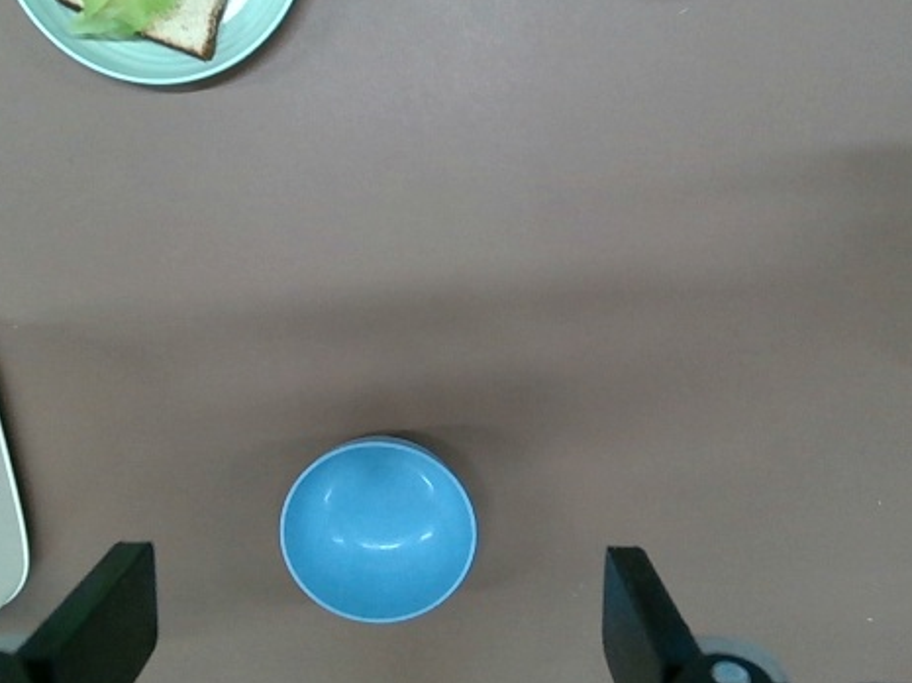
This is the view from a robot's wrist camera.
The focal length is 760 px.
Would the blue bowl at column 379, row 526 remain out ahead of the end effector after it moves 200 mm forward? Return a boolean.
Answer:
True
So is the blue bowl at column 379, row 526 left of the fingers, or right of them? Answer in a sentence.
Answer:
The side of the gripper that the blue bowl at column 379, row 526 is on is the left.
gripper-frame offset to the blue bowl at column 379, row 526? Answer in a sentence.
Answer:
Measured from the fingertips in the gripper frame, the blue bowl at column 379, row 526 lies 29 mm left, 158 mm down and 386 mm forward.
